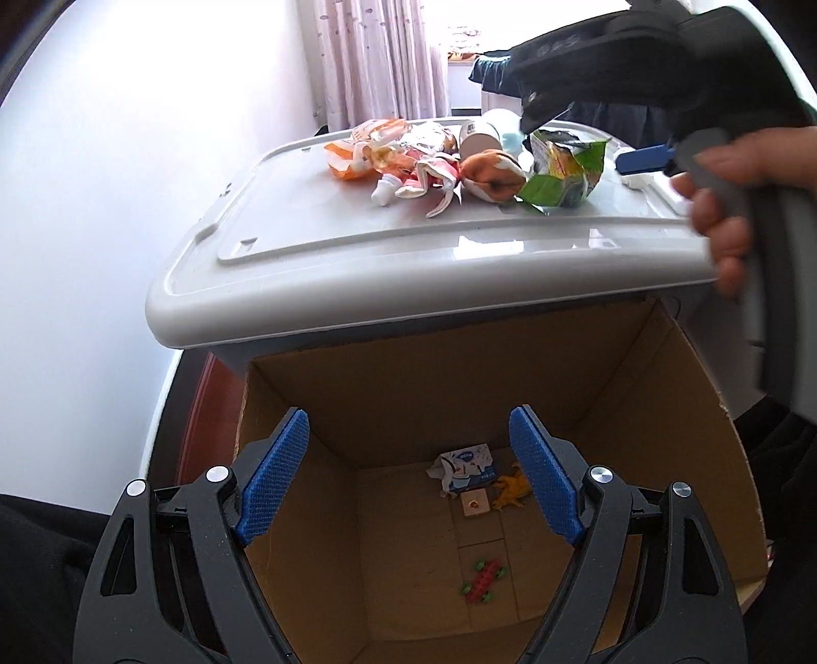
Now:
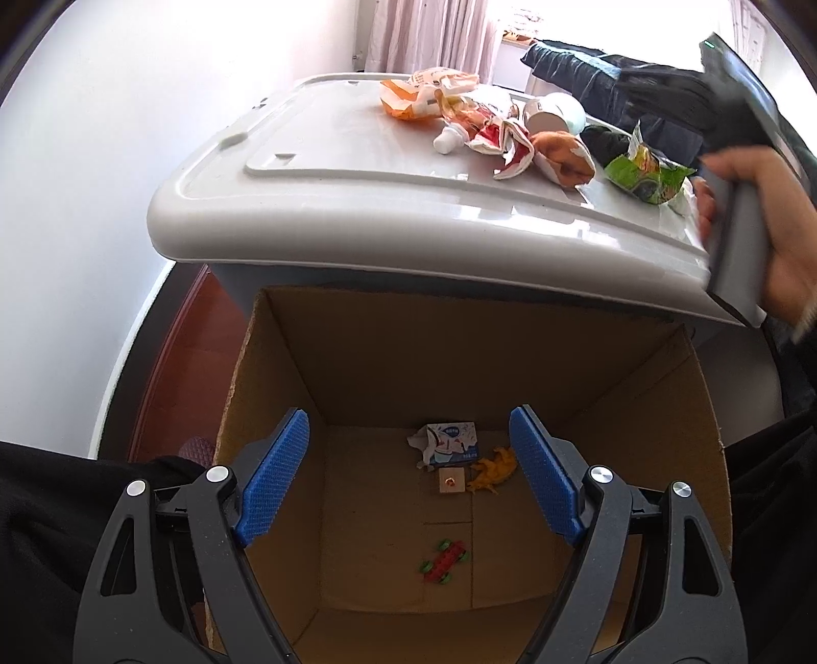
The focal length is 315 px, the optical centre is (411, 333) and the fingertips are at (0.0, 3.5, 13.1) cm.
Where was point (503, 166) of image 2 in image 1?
[439, 201]
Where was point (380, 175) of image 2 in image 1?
[326, 243]
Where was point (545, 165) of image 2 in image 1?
[474, 189]
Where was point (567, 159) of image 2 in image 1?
[493, 176]
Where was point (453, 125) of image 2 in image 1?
[385, 176]
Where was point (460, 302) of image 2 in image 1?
[420, 337]
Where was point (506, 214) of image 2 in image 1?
[443, 248]
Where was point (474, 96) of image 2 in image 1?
[403, 141]
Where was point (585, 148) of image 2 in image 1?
[511, 158]
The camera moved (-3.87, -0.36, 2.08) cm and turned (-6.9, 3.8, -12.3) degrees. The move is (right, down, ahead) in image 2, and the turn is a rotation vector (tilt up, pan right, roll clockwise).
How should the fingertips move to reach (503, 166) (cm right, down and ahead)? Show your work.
In image 1: (439, 201)
Lens distortion: too large to triangulate
Depth by eye ≈ 21.4 cm
Right of the camera ≈ 7.2 cm
Down from the camera ≈ -13.1 cm
From the fingertips = (right, down, depth) − fingertips = (7.2, -13.1, 21.4) − (0.0, 3.5, 13.1) = (7.2, -16.6, 8.3) cm
Between the fingers? no
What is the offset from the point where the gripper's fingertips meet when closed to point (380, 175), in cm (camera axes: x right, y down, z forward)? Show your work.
In image 1: (326, 243)
Lens distortion: small
Corrected for the turn = (326, 243) rotated by (6.9, -3.8, 12.3) degrees = (326, 179)
Parallax in x = 326 − 380 = -54 px
Pixels from centre = 326 − 411 = -85 px
Depth = (focal length × move right − pixels from centre × move ahead) ÷ parallax = (315 × (-3.87) − (-85) × 2.08) ÷ (-54) = (-1219.05 − (-176.8)) ÷ (-54) = -1042.25 ÷ (-54) = 19.3 cm
Right of the camera ≈ -2.1 cm
Down from the camera ≈ -10.6 cm
From the fingertips = (right, down, depth) − fingertips = (-2.1, -10.6, 19.3) − (0.0, 3.5, 13.1) = (-2.1, -14.1, 6.2) cm
Between the fingers? no
